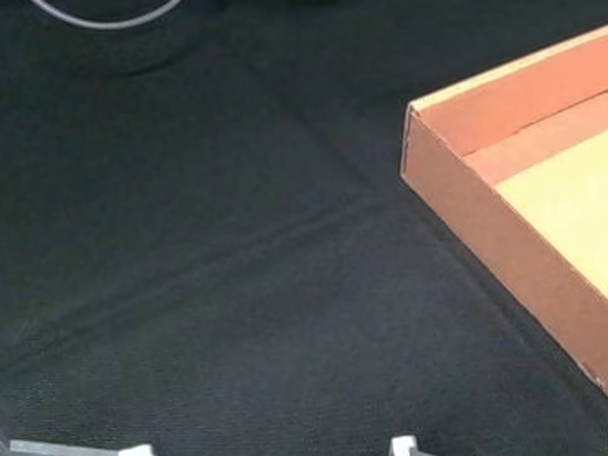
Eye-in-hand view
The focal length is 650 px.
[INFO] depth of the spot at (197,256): 10.3 inches
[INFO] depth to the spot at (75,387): 8.9 inches
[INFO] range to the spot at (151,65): 13.4 inches
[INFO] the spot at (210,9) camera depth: 14.7 inches
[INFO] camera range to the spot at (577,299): 8.3 inches
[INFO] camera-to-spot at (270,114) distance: 12.4 inches
